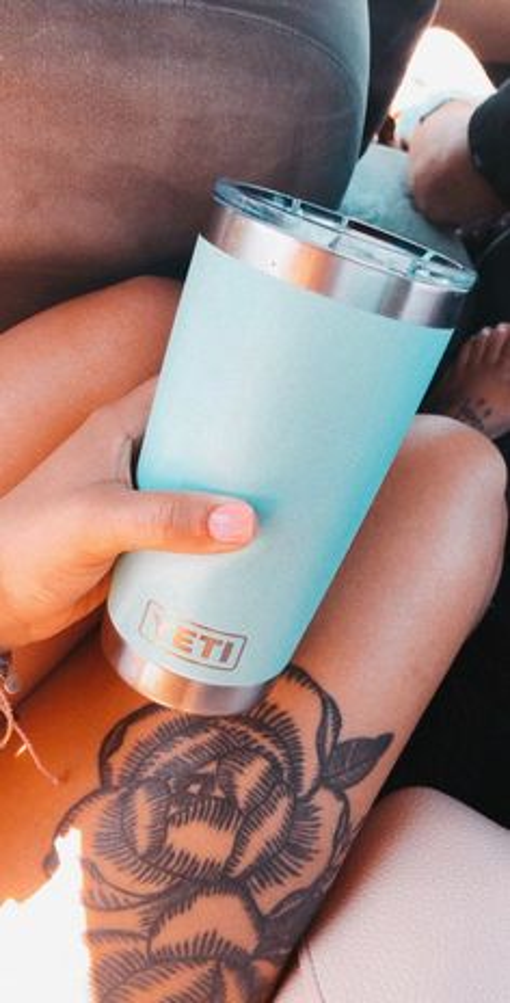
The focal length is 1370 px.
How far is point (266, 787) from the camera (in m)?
0.613
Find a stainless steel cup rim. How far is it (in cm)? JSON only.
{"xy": [338, 256], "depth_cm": 42.8}
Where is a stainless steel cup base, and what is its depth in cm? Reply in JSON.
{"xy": [176, 684], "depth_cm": 52.3}
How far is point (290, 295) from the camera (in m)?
0.434
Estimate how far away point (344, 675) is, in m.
0.629
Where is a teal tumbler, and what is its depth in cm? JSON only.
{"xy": [273, 433], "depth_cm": 45.7}
